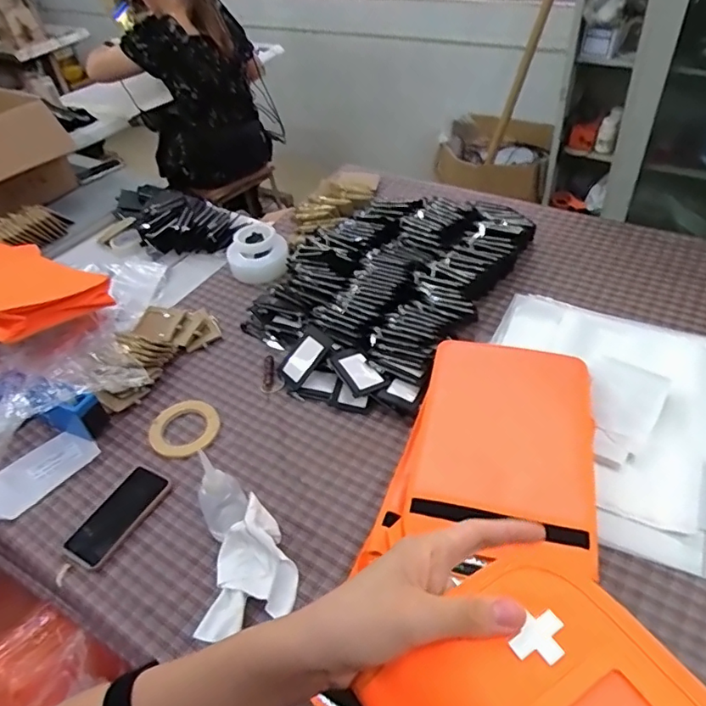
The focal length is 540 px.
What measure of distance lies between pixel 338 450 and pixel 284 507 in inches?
4.94

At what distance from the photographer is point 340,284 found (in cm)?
107.6

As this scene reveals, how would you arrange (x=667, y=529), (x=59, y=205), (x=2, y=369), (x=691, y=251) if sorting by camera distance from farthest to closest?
1. (x=59, y=205)
2. (x=691, y=251)
3. (x=2, y=369)
4. (x=667, y=529)

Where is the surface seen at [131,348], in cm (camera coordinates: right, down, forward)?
(-41.9, -0.9, 101.5)

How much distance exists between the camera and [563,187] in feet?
6.998

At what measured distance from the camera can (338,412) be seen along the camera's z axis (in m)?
0.918

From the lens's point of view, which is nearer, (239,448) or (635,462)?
(635,462)

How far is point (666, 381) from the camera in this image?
0.841 metres

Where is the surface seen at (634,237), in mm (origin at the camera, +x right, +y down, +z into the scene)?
(612, -252, 1170)

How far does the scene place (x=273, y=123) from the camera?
2.094m

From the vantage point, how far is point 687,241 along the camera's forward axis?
1.136 meters

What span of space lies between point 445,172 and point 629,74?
0.697 meters

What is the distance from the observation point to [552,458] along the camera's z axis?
74.2 cm

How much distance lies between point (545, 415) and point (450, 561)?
50.6 cm

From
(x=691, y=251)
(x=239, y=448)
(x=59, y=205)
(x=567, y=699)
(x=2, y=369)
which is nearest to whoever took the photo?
(x=567, y=699)

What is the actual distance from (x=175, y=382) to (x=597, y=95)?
1.761 metres

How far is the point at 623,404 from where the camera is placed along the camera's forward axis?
829 millimetres

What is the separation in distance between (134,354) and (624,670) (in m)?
0.943

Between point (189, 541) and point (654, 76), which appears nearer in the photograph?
point (189, 541)

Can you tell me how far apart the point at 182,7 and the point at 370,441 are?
1.633 meters

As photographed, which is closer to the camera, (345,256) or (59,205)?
(345,256)

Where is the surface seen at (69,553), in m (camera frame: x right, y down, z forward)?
(-0.407, 0.288, 0.771)

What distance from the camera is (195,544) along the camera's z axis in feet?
2.516
